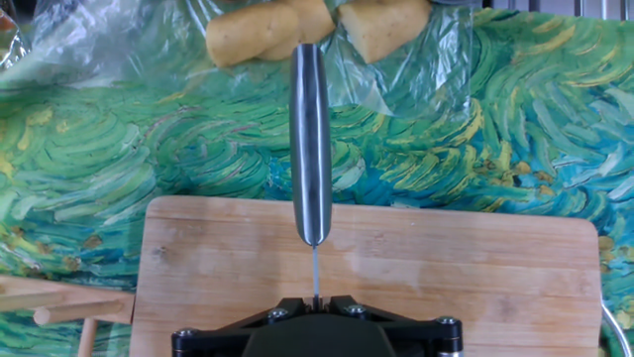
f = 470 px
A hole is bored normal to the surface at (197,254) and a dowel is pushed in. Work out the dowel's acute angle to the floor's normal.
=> 0°.
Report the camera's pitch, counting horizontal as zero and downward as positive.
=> 77°.
